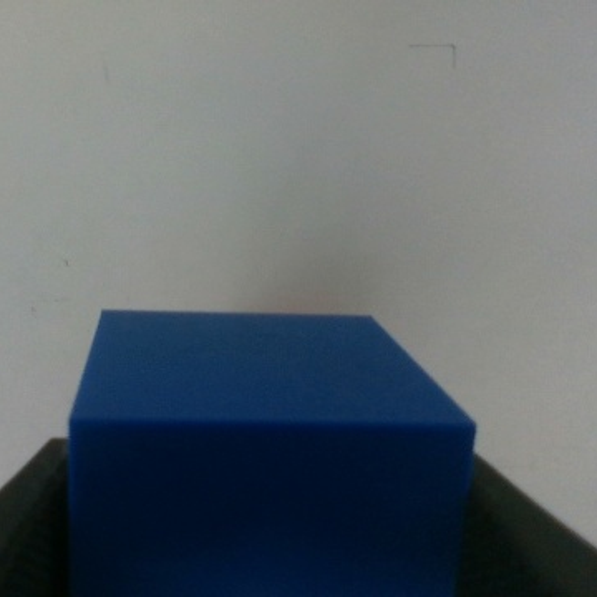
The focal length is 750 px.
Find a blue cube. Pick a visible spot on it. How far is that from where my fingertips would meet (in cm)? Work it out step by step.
Where the fingertips would meet: at (251, 496), depth ~ 11.9 cm
Blue cube: at (272, 440), depth ~ 10.5 cm
Ahead = object depth - fingertip depth = 10.5 - 11.9 = -1.4 cm
Right of the fingertips ~ 0.2 cm
Down from the fingertips ~ -1.1 cm
Total distance = sqrt(ahead**2 + right**2 + down**2) = sqrt((-1.4)**2 + 0.2**2 + (-1.1)**2) = 1.8 cm
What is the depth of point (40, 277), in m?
0.25
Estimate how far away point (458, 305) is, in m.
0.25
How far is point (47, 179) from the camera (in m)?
0.25
